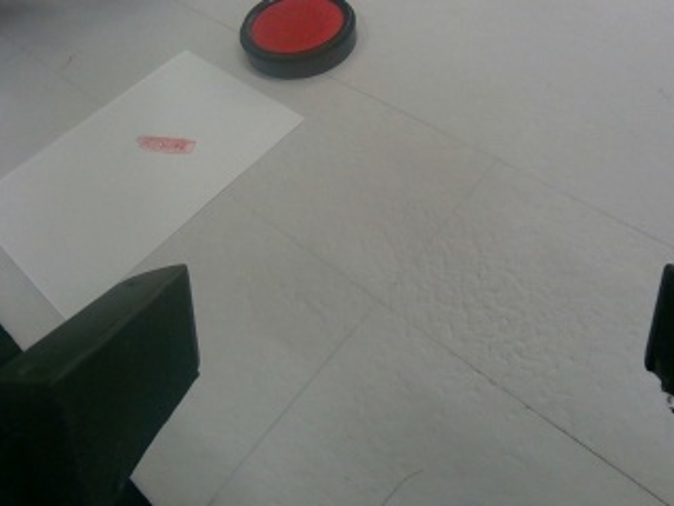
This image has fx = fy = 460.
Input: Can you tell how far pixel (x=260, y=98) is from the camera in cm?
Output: about 26.1 centimeters
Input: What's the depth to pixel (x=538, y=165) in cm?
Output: about 20.9 centimeters
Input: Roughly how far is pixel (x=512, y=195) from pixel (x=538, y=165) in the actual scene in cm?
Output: about 2.2 centimeters
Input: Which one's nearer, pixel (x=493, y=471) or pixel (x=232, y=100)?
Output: pixel (x=493, y=471)
